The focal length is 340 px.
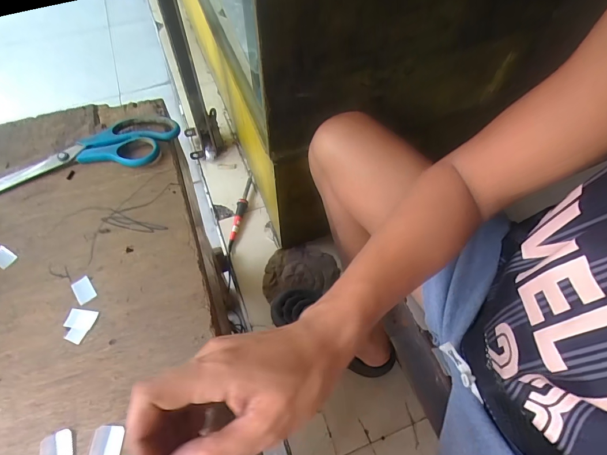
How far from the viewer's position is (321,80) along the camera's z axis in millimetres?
490

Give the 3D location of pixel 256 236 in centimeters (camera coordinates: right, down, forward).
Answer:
(-12.6, 2.4, 90.4)

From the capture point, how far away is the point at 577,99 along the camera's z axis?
0.826 ft

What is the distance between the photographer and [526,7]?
0.530 metres

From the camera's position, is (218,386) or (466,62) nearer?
(218,386)

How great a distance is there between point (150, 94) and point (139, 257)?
1.491 metres

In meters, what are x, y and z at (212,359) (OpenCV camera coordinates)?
(-0.054, 0.078, 0.200)

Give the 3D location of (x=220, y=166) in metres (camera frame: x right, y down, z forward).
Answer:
(-0.260, -0.188, 1.051)

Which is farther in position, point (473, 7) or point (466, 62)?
point (466, 62)

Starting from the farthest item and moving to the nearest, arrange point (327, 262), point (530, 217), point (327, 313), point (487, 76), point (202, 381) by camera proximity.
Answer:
point (327, 262) > point (487, 76) > point (530, 217) > point (327, 313) > point (202, 381)

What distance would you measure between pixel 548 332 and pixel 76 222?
0.425 meters

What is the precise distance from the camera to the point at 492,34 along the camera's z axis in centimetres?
54.6

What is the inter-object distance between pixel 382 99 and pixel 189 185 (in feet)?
1.118

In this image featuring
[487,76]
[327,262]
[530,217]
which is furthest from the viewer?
[327,262]

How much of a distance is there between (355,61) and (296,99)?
0.316 feet

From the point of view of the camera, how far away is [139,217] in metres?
0.345

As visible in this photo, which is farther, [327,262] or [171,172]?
[327,262]

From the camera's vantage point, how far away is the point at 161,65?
4.969 feet

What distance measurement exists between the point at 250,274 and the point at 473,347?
0.562m

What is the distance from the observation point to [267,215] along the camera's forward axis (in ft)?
3.086

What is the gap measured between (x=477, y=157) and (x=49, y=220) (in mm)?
427

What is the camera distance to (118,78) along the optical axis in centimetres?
162.4

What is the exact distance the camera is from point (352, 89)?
1.719ft
